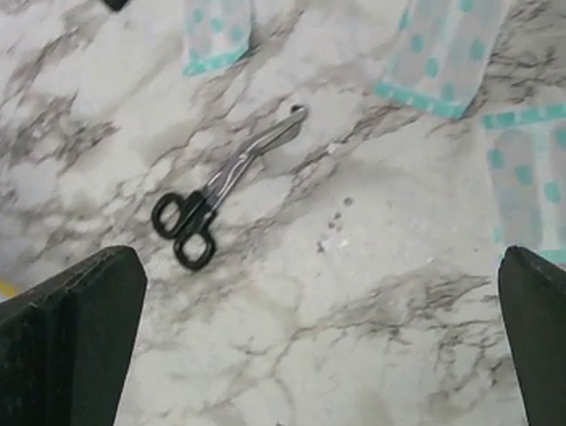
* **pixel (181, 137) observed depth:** 47.6 centimeters
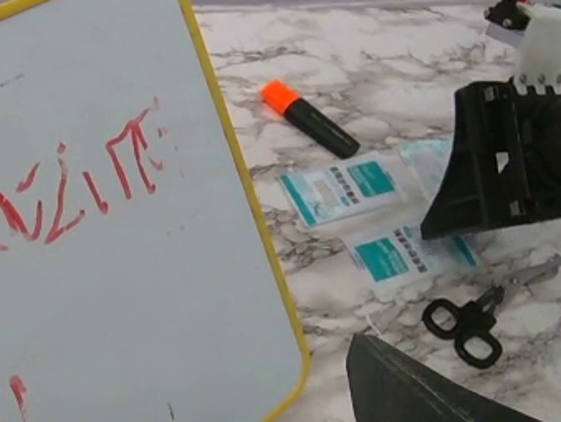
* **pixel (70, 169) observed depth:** 29.5 centimeters
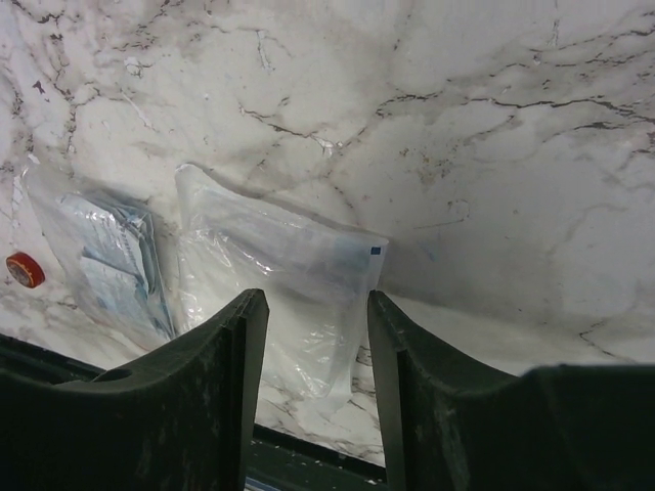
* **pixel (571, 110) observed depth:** 10.1 centimeters
